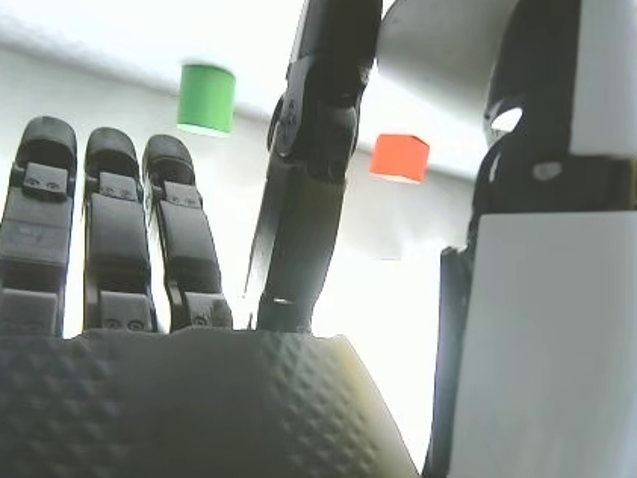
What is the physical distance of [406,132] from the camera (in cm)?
35.6

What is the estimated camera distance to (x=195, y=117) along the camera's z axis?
0.246 m

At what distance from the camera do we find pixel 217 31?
0.655 feet

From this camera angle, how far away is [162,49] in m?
0.232

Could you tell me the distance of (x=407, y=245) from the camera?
53.1cm

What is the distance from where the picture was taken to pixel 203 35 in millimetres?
208

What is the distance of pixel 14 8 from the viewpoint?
0.202 metres

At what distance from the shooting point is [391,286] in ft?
1.734

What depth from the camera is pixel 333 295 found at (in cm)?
48.3

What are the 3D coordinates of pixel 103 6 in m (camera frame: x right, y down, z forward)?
(-0.083, -0.090, 0.190)
